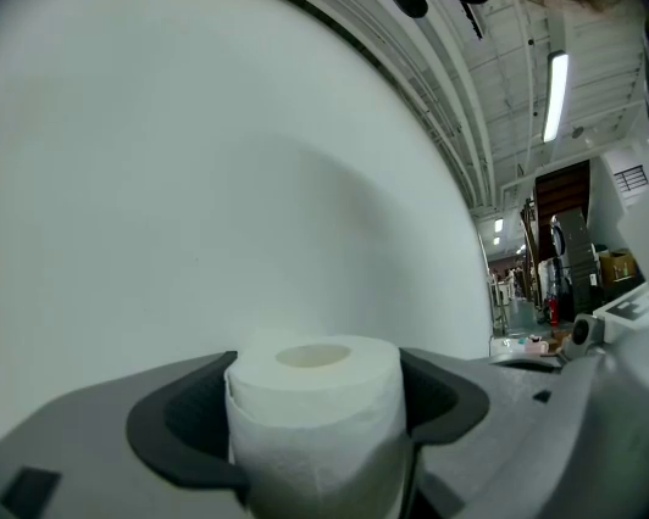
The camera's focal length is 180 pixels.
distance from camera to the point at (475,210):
254 cm
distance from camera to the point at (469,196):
227 cm
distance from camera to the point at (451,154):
153 cm
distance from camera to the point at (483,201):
236 cm
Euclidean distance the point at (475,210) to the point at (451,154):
159 cm
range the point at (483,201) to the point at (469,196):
40 cm
